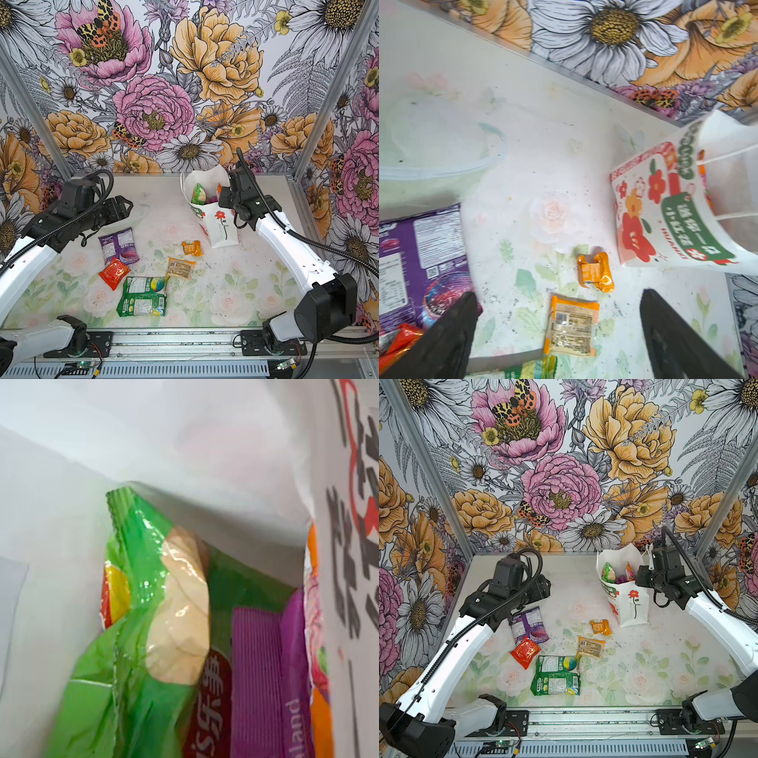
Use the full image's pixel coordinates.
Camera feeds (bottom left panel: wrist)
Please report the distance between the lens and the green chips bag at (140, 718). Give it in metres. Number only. 0.203
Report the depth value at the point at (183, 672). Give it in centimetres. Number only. 19.8
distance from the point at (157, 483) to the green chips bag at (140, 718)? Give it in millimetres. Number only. 79
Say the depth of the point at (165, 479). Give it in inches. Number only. 8.0
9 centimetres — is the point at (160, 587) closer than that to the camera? no
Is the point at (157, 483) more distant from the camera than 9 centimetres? yes
